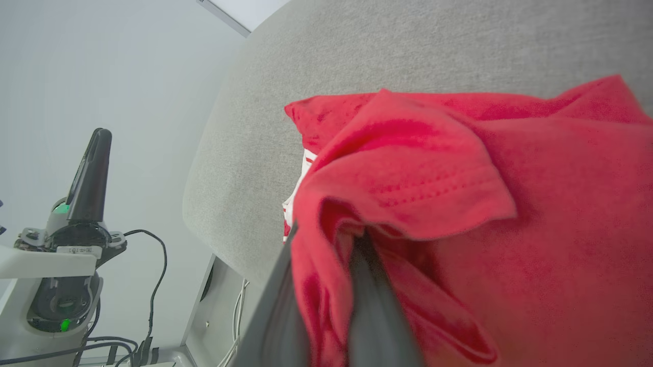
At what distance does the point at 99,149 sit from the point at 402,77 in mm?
279

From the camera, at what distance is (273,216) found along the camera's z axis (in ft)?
0.953

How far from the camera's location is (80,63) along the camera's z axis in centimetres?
67.6

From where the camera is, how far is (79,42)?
664 millimetres

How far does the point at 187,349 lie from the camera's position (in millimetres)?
1012

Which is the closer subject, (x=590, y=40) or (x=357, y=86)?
(x=590, y=40)

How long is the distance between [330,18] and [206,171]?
0.342 m

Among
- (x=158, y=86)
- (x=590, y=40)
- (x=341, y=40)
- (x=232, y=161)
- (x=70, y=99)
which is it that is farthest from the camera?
(x=158, y=86)

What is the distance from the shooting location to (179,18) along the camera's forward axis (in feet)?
2.642

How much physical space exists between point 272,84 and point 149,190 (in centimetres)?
72.9

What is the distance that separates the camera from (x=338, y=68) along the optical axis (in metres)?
0.274

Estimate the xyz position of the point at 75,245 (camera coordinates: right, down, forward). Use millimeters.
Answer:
(-218, 57, 208)

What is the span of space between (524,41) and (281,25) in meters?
0.422

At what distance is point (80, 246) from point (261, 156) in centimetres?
20.4

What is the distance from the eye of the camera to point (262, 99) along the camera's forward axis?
15.20 inches

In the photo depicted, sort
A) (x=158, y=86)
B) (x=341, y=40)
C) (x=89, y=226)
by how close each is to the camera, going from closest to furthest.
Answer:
(x=89, y=226), (x=341, y=40), (x=158, y=86)

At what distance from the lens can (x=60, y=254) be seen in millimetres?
194

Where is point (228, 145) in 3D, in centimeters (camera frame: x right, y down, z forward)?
(-16.7, -6.3, 43.2)

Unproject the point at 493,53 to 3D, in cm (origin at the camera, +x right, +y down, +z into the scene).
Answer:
(11.1, -8.5, 16.1)

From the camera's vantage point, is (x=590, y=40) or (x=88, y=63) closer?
(x=590, y=40)

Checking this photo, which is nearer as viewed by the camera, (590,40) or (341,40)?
(590,40)

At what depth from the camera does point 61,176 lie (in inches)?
25.98

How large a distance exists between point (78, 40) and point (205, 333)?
110.8cm
